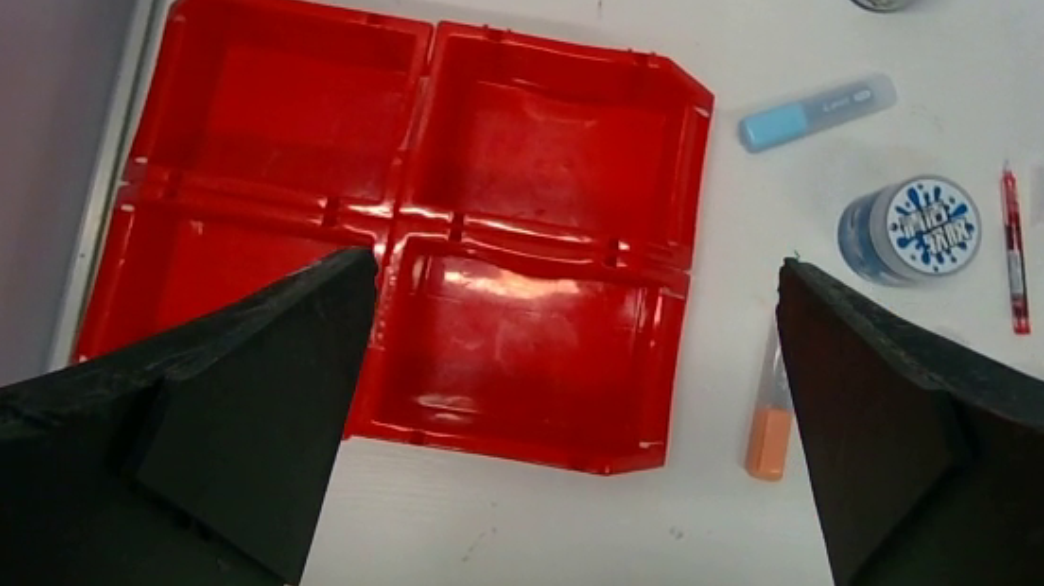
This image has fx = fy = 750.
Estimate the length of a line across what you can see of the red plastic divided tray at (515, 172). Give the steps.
Real size: about 33.2 cm
Edges: (124, 183), (688, 273)
Size in pixels = sqrt((688 - 124)^2 + (273 - 183)^2) = 571 px
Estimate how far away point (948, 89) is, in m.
0.542
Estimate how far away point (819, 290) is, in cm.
12.0
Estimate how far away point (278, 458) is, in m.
0.107
